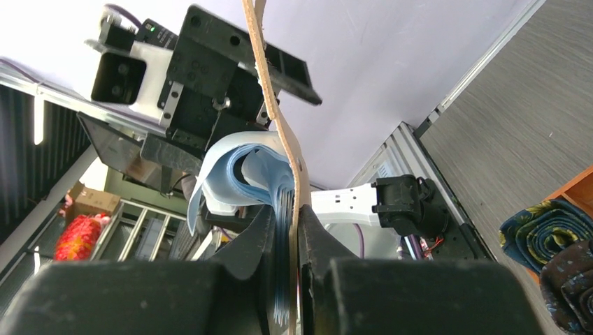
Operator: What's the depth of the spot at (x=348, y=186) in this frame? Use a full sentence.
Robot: The estimated depth of the spot at (x=348, y=186) from the camera is 36.3 in.
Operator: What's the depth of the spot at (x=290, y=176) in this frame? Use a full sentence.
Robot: The estimated depth of the spot at (x=290, y=176) from the camera is 5.4 in.
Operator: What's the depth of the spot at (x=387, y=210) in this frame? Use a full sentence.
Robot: The estimated depth of the spot at (x=387, y=210) from the camera is 18.9 in.
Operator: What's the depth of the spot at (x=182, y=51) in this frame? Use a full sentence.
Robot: The estimated depth of the spot at (x=182, y=51) from the camera is 9.3 in.
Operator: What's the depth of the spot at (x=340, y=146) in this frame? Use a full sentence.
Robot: The estimated depth of the spot at (x=340, y=146) from the camera is 32.6 in.
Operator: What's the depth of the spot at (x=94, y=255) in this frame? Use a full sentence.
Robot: The estimated depth of the spot at (x=94, y=255) from the camera is 133.7 in.
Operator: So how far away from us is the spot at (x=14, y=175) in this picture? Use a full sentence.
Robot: The camera sees the spot at (x=14, y=175) at a depth of 121.8 in.
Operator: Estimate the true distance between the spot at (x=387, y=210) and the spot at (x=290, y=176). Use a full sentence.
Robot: The spot at (x=387, y=210) and the spot at (x=290, y=176) are 14.9 in apart.
